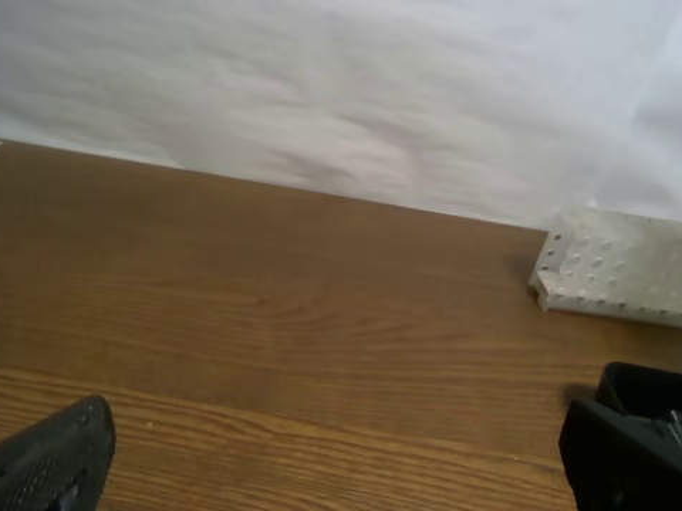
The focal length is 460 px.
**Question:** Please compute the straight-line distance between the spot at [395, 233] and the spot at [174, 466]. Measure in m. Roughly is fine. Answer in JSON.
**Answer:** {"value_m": 0.37}

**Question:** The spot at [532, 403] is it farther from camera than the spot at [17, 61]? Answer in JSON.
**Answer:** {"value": false}

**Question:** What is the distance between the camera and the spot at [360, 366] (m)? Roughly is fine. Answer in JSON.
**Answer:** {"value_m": 0.35}

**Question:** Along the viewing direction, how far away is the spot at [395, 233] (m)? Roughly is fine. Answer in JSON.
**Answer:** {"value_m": 0.56}

